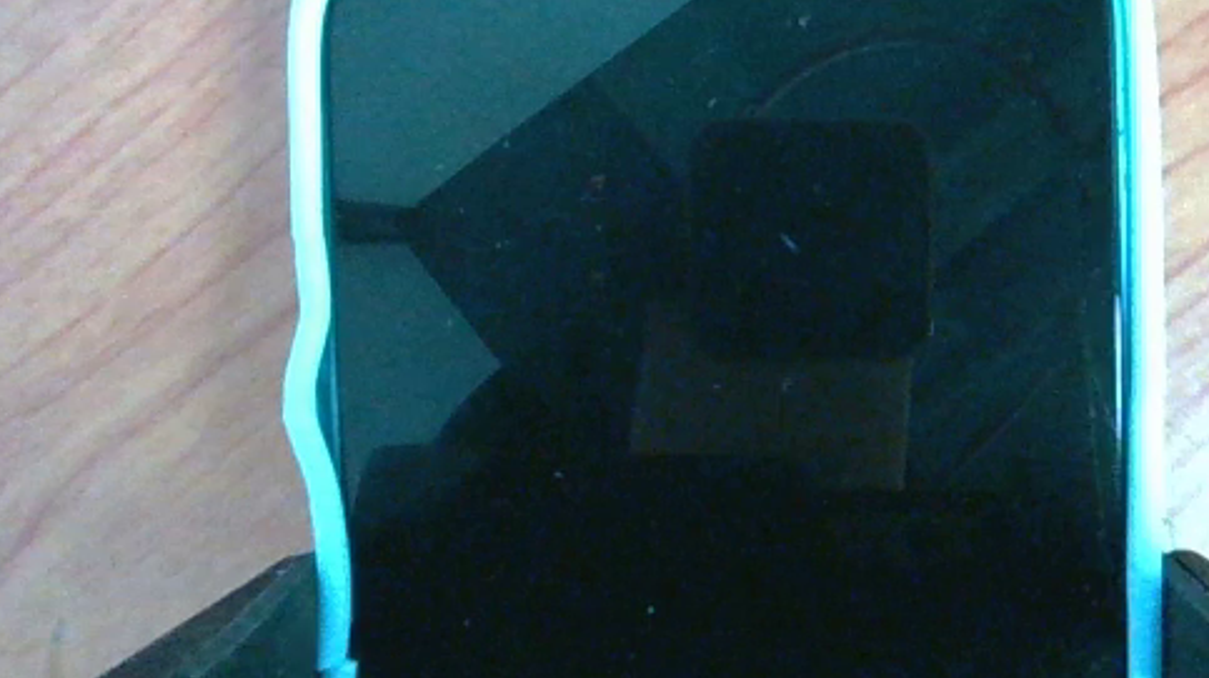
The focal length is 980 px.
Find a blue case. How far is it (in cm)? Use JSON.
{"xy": [314, 158], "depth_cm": 9.1}
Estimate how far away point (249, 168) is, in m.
0.098
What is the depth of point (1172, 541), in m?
0.097
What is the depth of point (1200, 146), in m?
0.096
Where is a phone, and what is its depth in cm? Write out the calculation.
Location: (732, 409)
Edges: (294, 349), (1162, 351)
Size in pixels = √((1162 - 294)² + (351 - 349)²) = 868 px
True size ≈ 8.0 cm
Depth = focal length · true size / size in pixels = 980 · 8.0 / 868 = 9.0 cm
